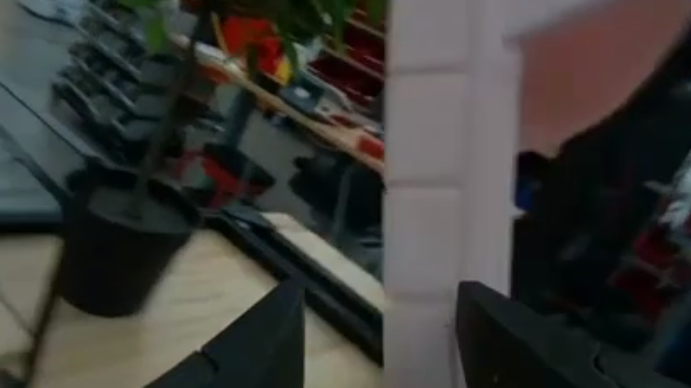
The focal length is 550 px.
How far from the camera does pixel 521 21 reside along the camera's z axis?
0.121m

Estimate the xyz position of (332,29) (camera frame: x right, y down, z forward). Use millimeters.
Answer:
(-9, -114, 383)

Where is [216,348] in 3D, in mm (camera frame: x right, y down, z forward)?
(-18, 22, 75)

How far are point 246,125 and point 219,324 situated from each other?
2623 mm

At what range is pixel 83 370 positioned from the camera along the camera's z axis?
0.391 meters

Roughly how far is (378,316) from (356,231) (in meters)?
1.959

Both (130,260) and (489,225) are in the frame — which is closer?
(489,225)

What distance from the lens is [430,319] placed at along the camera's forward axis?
0.110 metres

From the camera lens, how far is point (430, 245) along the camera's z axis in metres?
0.110

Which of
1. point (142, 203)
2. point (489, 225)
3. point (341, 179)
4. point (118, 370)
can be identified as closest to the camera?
point (489, 225)

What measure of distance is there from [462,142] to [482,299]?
0.033 metres

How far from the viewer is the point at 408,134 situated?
0.112m

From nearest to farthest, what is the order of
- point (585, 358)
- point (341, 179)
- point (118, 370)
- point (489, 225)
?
1. point (585, 358)
2. point (489, 225)
3. point (118, 370)
4. point (341, 179)

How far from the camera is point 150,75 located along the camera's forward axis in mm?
2956

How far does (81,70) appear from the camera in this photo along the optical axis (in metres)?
3.255

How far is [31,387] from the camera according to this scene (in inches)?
13.98

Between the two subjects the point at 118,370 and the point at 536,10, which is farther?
the point at 118,370

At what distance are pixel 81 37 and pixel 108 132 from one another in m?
0.709

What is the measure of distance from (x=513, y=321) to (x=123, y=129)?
3169 millimetres

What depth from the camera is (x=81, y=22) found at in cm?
331.9

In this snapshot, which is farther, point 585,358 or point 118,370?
point 118,370

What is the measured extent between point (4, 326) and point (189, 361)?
0.333m

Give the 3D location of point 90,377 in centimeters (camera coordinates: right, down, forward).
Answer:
(-18.7, 13.4, 38.9)
